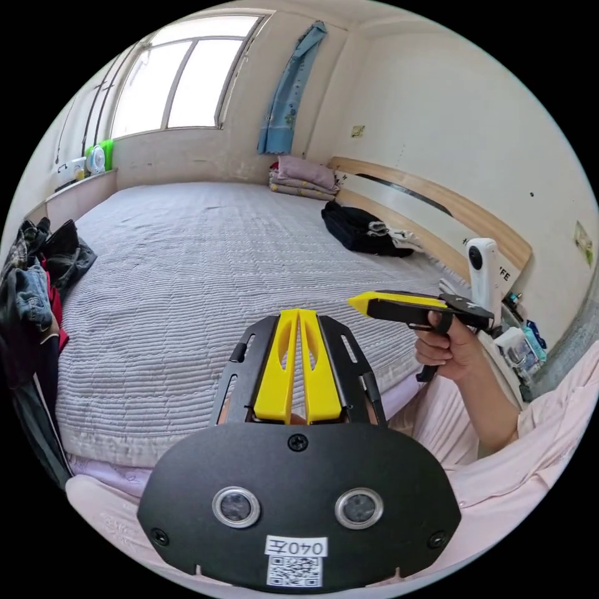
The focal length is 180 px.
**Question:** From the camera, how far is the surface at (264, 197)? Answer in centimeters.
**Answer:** 132.6

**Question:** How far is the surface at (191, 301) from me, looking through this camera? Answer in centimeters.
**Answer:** 35.0

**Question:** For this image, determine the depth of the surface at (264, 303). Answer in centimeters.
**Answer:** 40.9

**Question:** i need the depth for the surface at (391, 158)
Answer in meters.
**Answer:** 1.235

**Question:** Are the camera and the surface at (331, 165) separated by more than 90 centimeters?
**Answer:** Yes

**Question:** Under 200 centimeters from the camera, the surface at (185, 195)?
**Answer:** Yes

